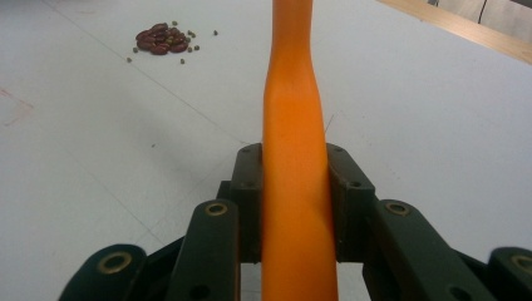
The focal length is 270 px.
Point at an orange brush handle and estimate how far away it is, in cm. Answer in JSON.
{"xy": [297, 236], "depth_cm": 7.9}
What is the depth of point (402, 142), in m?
0.23
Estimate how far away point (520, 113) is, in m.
0.27
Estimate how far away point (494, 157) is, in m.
0.23
